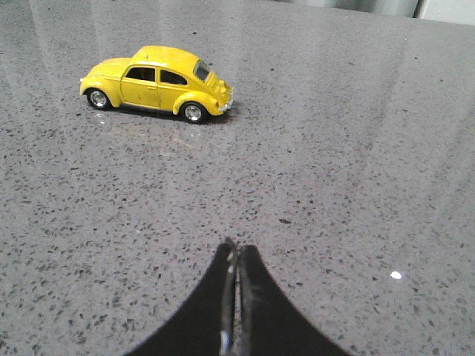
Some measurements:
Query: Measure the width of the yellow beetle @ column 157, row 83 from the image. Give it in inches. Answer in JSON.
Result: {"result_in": 1.8}
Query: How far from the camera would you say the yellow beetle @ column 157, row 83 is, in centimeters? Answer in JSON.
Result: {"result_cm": 25.0}
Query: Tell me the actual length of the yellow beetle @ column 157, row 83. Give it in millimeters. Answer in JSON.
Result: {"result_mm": 103}
